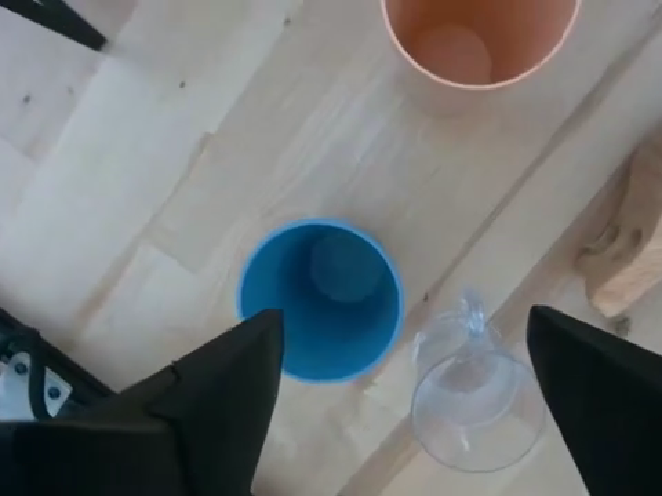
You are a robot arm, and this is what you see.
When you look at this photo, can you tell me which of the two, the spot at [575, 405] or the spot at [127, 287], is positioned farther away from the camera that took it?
The spot at [127, 287] is farther.
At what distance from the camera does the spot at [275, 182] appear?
Roughly 31.6 centimetres from the viewpoint.
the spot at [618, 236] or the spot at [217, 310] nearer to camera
The spot at [618, 236] is nearer.
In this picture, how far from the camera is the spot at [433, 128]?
Approximately 29.6 centimetres.
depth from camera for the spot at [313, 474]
It's about 34.3 centimetres away.
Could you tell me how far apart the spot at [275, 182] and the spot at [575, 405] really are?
Estimated: 26.0 centimetres.
